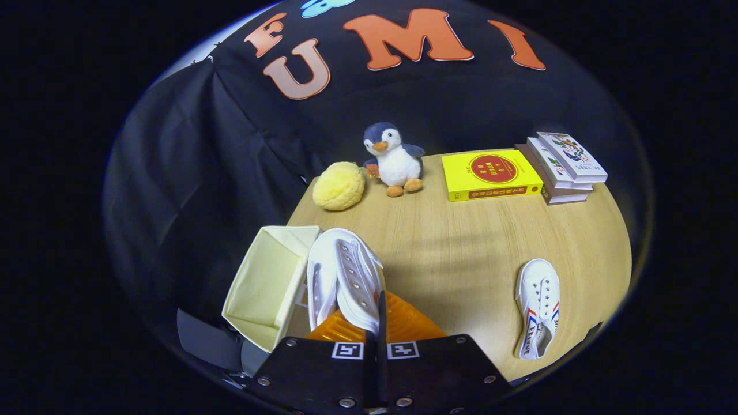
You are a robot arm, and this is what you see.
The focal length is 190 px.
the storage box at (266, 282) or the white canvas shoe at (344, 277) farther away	The storage box
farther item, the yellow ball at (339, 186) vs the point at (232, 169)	The point at (232, 169)
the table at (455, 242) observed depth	377 millimetres
